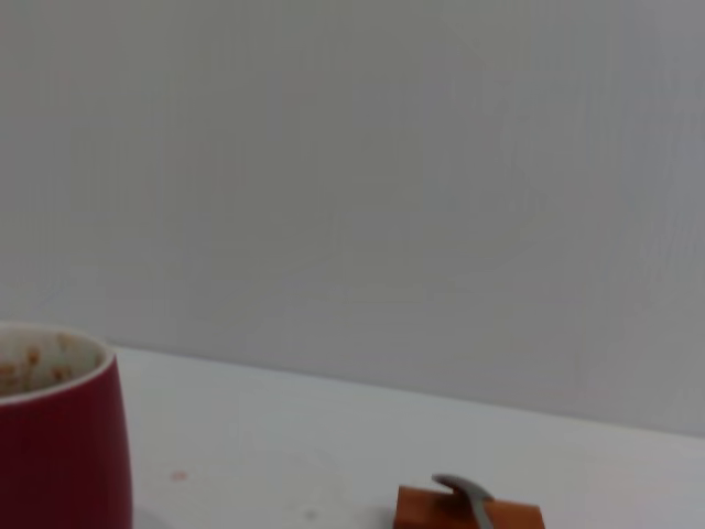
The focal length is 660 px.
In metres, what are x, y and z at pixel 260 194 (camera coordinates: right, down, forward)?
(-0.066, -0.047, 0.440)

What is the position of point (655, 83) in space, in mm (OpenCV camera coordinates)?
(171, -106, 389)

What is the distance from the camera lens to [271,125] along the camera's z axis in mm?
428

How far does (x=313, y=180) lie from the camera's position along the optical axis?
432mm

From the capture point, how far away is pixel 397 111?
414 mm

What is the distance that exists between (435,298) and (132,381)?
0.201 m

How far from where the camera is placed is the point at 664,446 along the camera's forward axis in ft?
1.356

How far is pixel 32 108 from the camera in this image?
1.482 feet

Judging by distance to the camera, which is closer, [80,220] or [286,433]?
[286,433]

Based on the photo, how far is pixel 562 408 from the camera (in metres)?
0.440

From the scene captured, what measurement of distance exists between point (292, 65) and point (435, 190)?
0.389ft

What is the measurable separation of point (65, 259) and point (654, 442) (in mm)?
410

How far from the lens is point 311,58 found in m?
0.415

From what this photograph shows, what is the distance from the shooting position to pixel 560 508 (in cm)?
32.8

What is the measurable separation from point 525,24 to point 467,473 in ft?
0.839

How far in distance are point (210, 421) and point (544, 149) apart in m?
0.254

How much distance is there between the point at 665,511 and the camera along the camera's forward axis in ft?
1.105

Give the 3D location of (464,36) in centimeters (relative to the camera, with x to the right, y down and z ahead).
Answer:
(6.2, -13.6, 39.8)

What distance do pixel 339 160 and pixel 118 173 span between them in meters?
0.152
